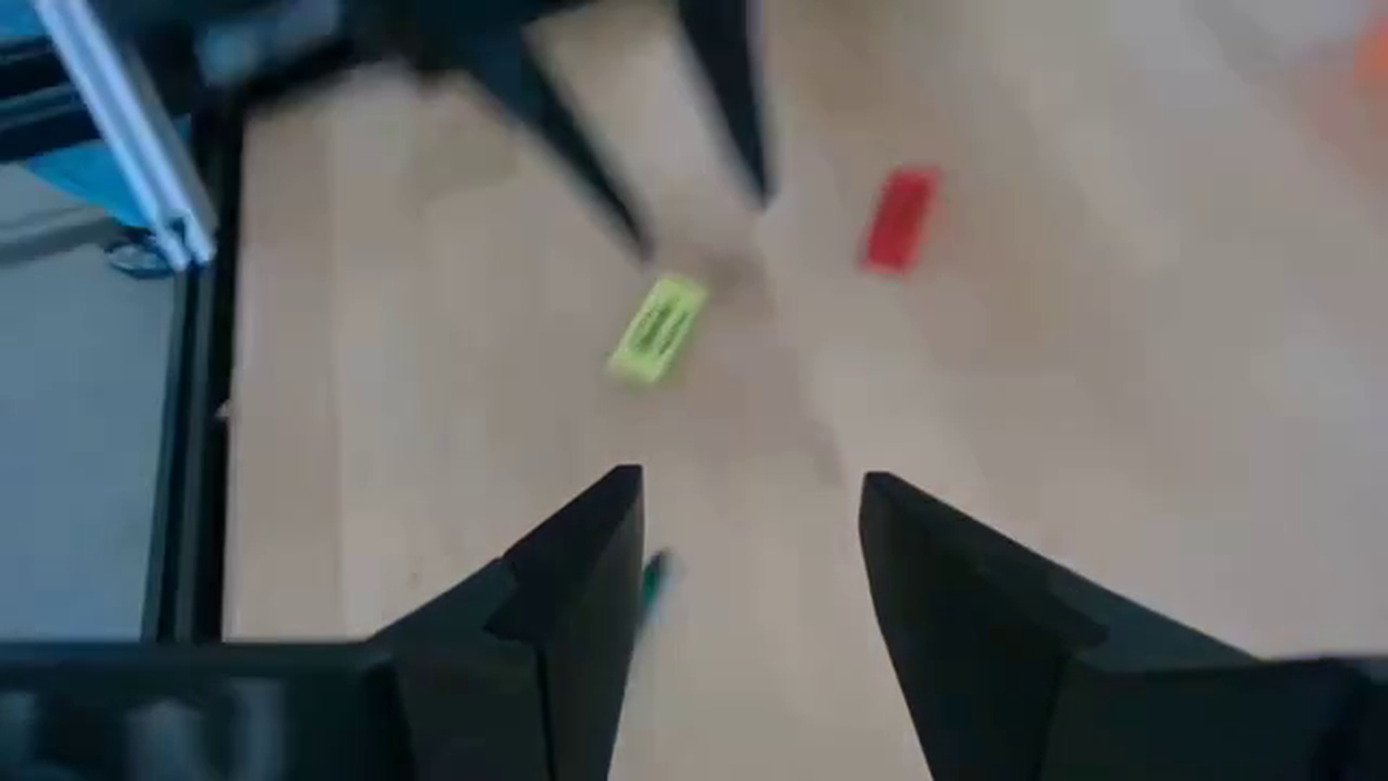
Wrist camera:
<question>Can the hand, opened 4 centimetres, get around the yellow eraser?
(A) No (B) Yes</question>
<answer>(B)</answer>
